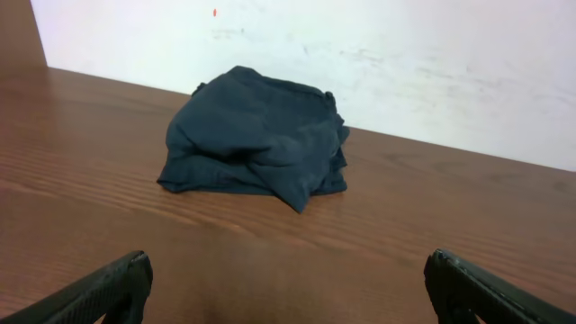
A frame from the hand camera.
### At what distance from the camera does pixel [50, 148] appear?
It's 14.9in away.

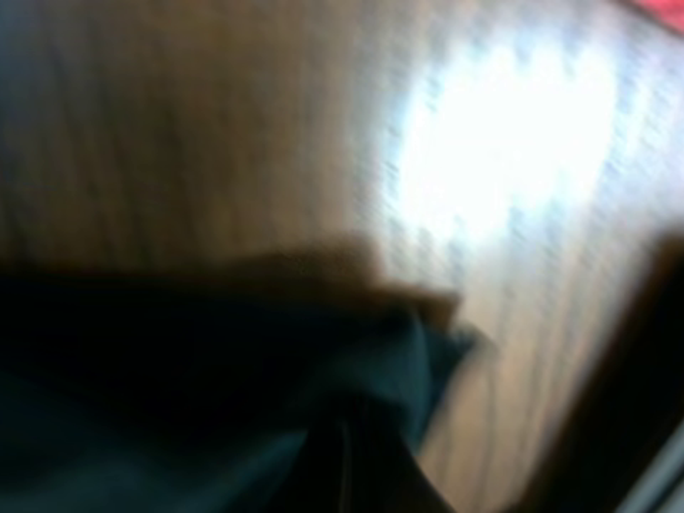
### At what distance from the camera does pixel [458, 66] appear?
It's 2.7in away.

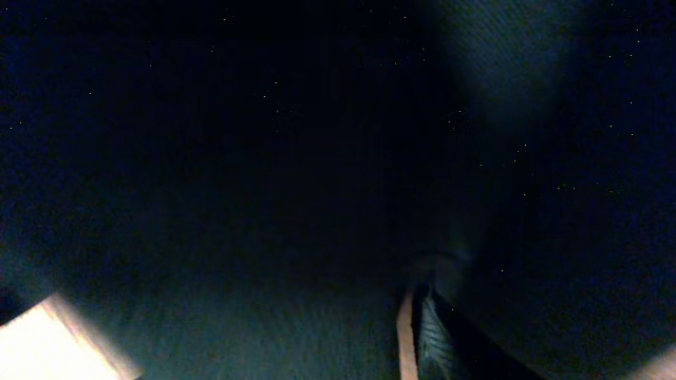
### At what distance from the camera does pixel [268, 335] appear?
It's 5.5in away.

